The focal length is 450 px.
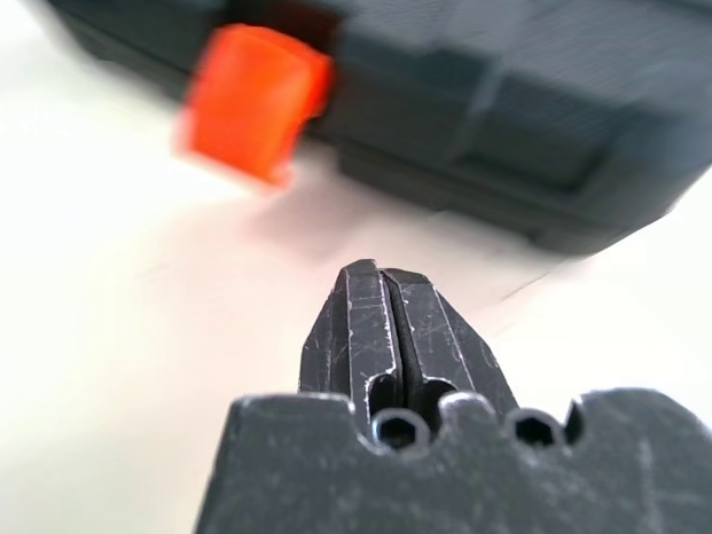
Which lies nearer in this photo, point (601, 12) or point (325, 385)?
point (325, 385)

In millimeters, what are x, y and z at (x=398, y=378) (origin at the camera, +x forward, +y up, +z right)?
(65, -16, 6)

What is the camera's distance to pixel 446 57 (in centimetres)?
11.3

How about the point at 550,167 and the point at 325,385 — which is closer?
the point at 325,385

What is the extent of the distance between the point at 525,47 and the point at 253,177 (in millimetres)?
77

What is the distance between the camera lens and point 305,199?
15.9 cm

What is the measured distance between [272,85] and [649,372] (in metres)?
0.140

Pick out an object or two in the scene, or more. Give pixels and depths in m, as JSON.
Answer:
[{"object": "latch", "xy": [255, 97], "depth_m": 0.113}]

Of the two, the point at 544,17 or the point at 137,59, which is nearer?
the point at 544,17

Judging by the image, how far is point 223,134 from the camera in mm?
116

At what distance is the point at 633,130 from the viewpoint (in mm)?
110

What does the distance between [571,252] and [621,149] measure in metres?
0.048

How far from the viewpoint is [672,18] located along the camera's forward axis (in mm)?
124

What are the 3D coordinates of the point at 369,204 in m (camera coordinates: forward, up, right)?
(0.160, 0.022, 0.005)

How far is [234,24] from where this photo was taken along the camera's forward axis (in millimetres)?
136

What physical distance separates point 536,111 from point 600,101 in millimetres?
15

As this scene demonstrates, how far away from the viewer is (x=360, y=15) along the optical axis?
4.57 inches

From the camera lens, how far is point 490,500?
40 mm
